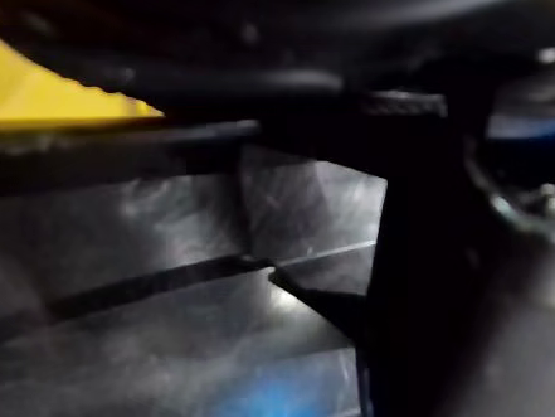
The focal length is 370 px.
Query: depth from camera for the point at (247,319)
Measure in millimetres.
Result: 95 millimetres
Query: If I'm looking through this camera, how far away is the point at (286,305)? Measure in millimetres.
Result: 95 millimetres
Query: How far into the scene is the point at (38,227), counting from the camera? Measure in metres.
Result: 0.079 metres
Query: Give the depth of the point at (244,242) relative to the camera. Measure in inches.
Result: 3.6 inches
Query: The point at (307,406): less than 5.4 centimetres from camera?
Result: no
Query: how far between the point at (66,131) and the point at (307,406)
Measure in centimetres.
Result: 8.4 centimetres
